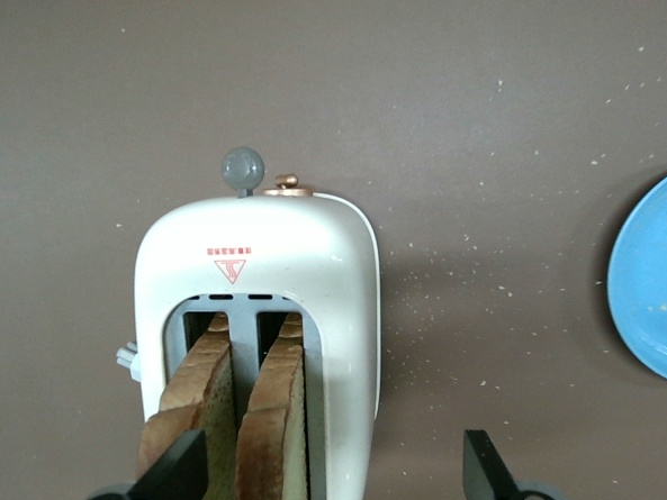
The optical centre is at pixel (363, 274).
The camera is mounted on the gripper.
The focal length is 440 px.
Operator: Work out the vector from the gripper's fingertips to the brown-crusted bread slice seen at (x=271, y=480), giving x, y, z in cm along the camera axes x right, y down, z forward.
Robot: (-2.6, 1.9, 0.6)
